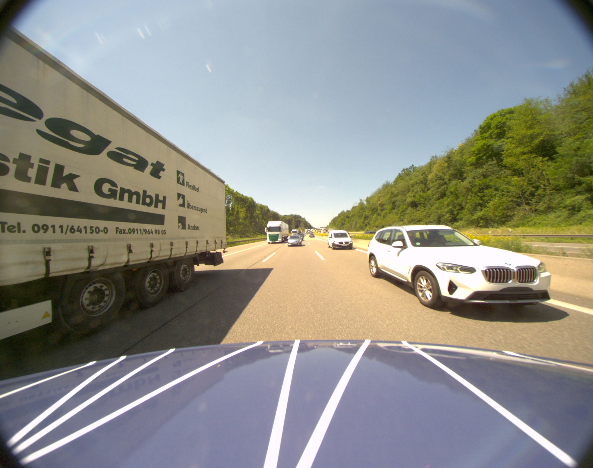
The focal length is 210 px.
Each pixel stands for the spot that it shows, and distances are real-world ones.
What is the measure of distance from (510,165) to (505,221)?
12498 millimetres

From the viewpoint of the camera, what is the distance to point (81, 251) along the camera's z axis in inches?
122

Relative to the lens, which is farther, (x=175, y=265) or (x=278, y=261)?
(x=278, y=261)

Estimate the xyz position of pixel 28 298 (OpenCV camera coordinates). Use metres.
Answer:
(-3.44, 0.79, 2.66)

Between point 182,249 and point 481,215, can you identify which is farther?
point 481,215

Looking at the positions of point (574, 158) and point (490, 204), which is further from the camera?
point (490, 204)

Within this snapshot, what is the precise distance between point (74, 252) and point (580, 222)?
41.8 meters

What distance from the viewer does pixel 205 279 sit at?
8.18 meters

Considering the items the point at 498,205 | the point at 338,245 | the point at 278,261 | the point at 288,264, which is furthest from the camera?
the point at 498,205

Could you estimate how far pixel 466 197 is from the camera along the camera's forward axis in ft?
140

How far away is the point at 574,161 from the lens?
26031 millimetres

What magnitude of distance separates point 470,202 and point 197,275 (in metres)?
48.9

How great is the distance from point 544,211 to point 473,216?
900cm

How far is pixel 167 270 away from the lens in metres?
5.51

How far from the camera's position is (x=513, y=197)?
3396cm

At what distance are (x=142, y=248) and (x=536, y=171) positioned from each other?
49.3 m

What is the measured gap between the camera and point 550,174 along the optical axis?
28.0 metres

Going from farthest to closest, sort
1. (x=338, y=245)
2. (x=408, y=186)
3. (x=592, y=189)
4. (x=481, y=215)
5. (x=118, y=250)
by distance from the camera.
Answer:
(x=408, y=186) > (x=481, y=215) > (x=592, y=189) > (x=338, y=245) > (x=118, y=250)

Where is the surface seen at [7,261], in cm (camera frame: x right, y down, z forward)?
(-321, 27, 230)

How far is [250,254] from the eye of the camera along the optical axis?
1736 cm

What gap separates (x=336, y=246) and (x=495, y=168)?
40.8m

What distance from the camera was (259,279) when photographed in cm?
777

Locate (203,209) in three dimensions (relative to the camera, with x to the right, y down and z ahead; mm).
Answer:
(-3206, -927, 7099)
